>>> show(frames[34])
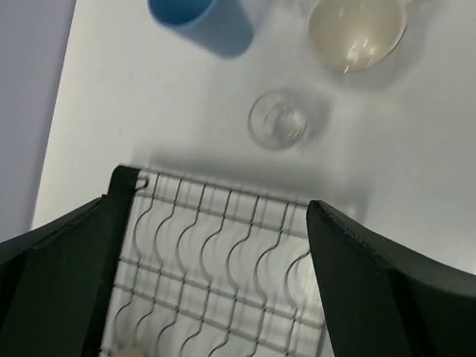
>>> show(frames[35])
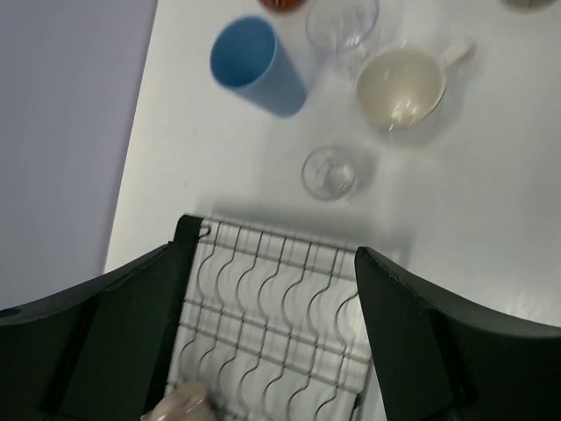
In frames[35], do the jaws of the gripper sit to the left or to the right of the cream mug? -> Left
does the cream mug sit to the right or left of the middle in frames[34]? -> Right
